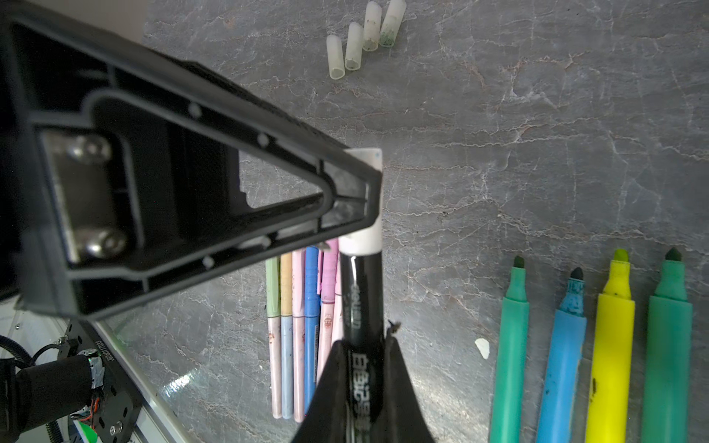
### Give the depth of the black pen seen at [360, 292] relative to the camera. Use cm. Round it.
The distance between the lens and the black pen seen at [360, 292] is 8 centimetres.

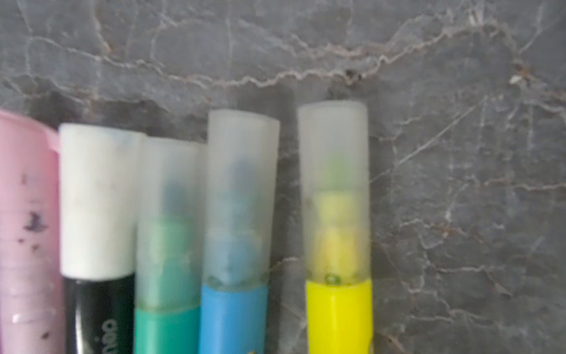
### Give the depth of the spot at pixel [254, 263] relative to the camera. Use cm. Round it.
The distance between the lens and the spot at pixel [254, 263] is 8 centimetres.

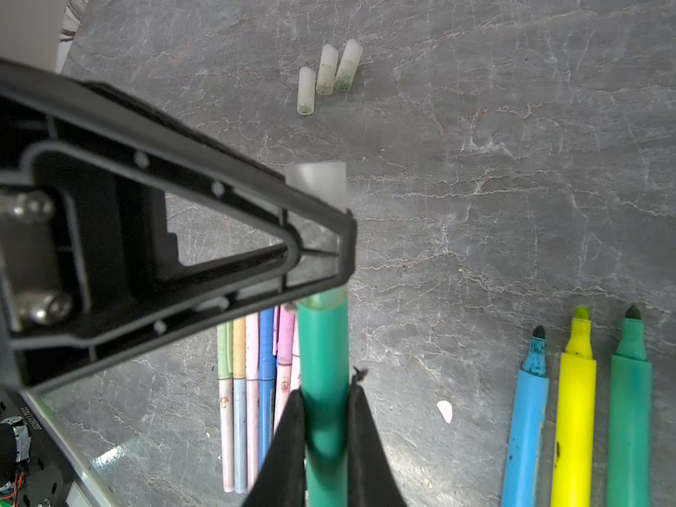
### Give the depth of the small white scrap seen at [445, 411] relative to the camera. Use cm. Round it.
The distance between the lens and the small white scrap seen at [445, 411] is 19 centimetres.

